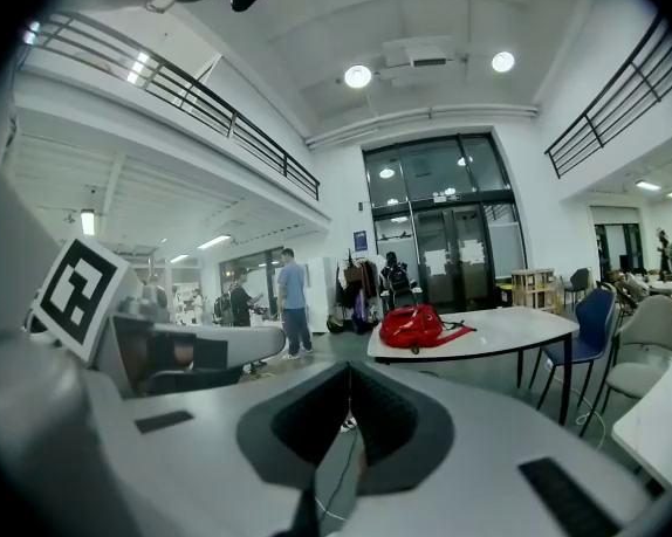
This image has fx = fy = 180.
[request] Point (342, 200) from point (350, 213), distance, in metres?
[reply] About 0.41 meters.
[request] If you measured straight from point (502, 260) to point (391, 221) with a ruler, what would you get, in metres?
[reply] About 2.75 meters.
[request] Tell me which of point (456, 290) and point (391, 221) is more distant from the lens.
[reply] Point (391, 221).
